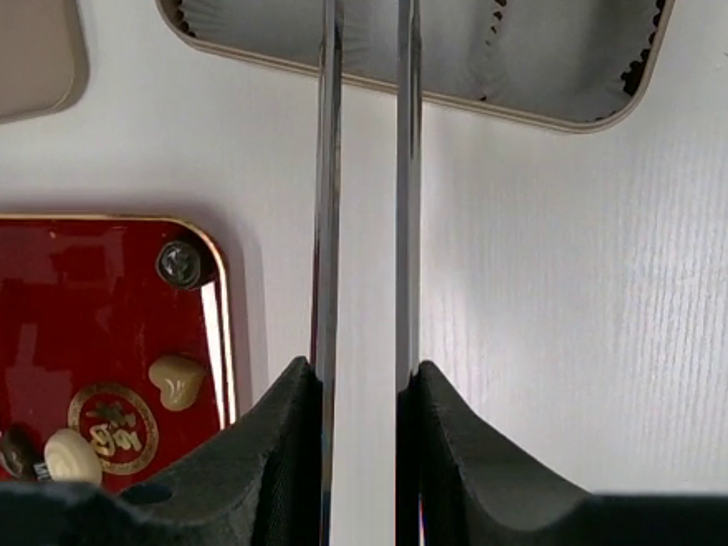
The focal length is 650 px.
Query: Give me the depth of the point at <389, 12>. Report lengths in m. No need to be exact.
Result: 0.28 meters.
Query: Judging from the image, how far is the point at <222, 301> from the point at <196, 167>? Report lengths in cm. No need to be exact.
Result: 7 centimeters.
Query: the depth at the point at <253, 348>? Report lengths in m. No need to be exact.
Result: 0.33 meters.
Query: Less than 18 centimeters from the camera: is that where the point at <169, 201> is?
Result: No.
